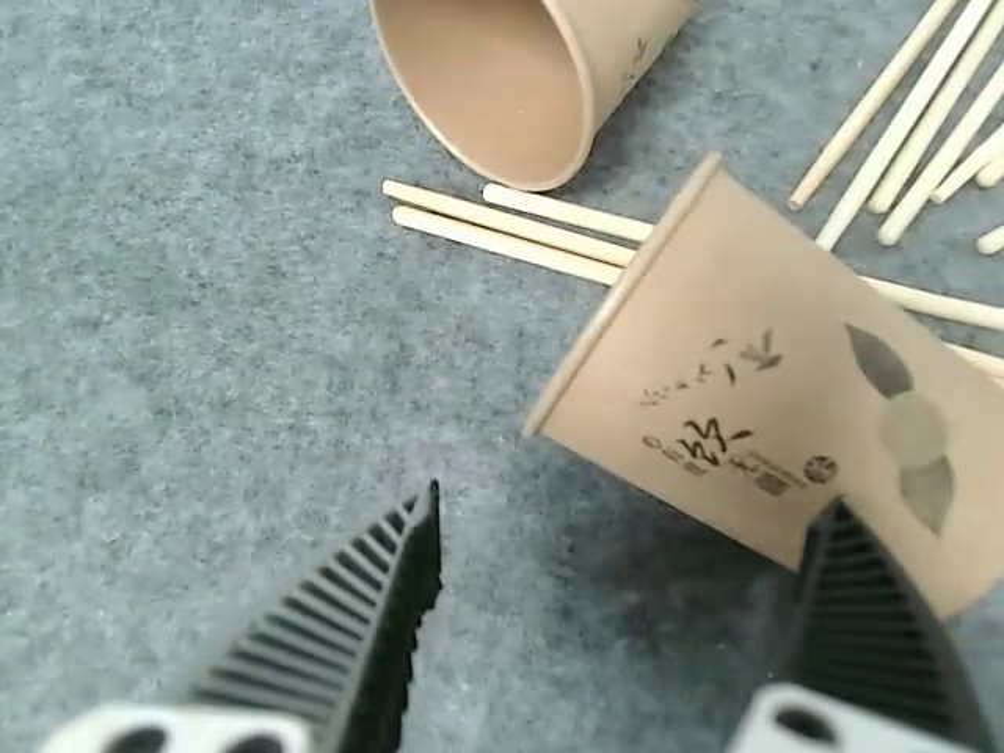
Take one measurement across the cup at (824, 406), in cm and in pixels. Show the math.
Actual size ≈ 4.9 cm
Edge pixels: (735, 539), (893, 305)
Size in pixels = √((893 − 735)² + (539 − 305)²) = 282 px
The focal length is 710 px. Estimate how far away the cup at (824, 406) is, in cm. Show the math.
Distance = focal length × actual size ÷ size in pixels = 710 × 4.9 ÷ 282 = 12.3 cm
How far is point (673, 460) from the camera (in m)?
0.125
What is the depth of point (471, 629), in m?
0.167
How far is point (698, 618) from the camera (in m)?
0.165
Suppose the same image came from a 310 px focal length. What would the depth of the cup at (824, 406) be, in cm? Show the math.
Distance = focal length × actual size ÷ size in pixels = 310 × 4.9 ÷ 282 = 5.4 cm
